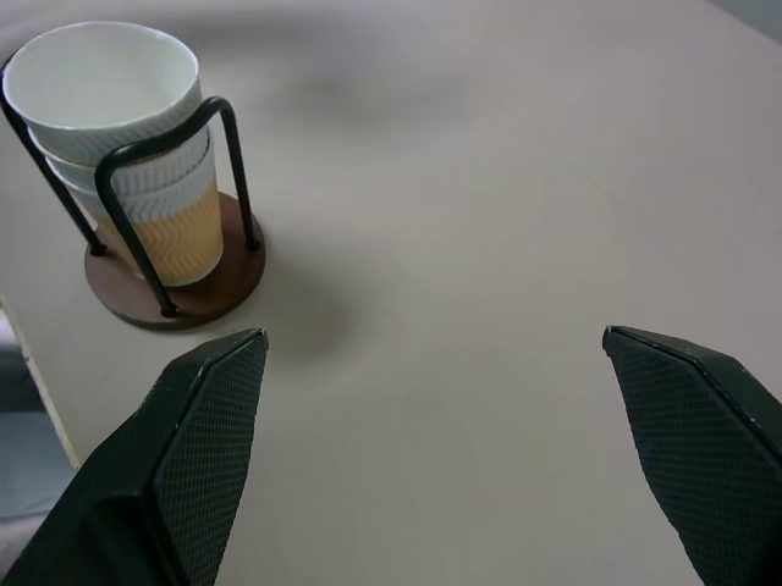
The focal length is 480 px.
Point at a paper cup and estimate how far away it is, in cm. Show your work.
Pixel: (95, 88)
Endpoints: (25, 120), (184, 45)
Span in the image = sqrt((184 - 25)^2 + (120 - 45)^2) = 176 px
True span: about 7.0 cm
Depth = focal length * true span / span in the image = 480 * 7.0 / 176 = 19.1 cm
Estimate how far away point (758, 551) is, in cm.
6.2
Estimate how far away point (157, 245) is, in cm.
24.7
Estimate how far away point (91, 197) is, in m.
0.22
